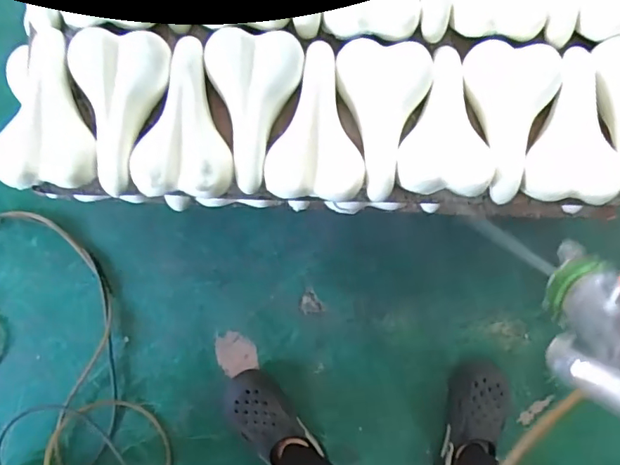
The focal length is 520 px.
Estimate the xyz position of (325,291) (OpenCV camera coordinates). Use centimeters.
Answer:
(3.5, 13.1, 115.9)

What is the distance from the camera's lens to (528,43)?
921 millimetres

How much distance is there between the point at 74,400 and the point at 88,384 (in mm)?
40

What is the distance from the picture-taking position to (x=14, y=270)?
1141 millimetres

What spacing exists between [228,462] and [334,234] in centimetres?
54.8

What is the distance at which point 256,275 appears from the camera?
1157 mm

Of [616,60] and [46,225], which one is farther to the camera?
[46,225]

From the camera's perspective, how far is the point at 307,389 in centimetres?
112.7

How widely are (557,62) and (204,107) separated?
61.0cm

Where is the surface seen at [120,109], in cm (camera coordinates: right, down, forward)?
(-30.4, -19.8, 83.3)

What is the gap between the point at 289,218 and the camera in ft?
3.762

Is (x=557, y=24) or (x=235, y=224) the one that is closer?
(x=557, y=24)

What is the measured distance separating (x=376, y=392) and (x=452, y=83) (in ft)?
2.239

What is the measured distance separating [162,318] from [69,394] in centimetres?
24.4

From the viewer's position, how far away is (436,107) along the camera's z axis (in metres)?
0.892

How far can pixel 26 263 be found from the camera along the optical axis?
1145 millimetres

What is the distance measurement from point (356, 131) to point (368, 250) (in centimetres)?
34.9

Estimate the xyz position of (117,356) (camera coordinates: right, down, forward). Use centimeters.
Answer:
(-41.6, 26.8, 112.1)

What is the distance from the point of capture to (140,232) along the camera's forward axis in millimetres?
1149

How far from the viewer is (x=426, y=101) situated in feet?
2.939

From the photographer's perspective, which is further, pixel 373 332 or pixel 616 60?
pixel 373 332
